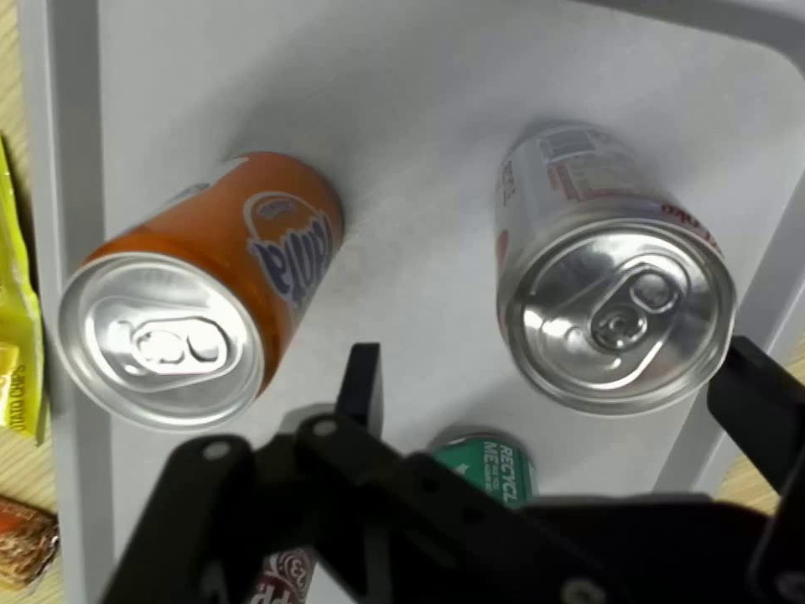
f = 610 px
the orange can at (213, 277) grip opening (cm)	5.4
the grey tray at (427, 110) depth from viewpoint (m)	0.229
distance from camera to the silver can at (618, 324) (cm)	14.6
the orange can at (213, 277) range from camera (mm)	150
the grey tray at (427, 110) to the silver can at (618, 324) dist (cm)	12.2
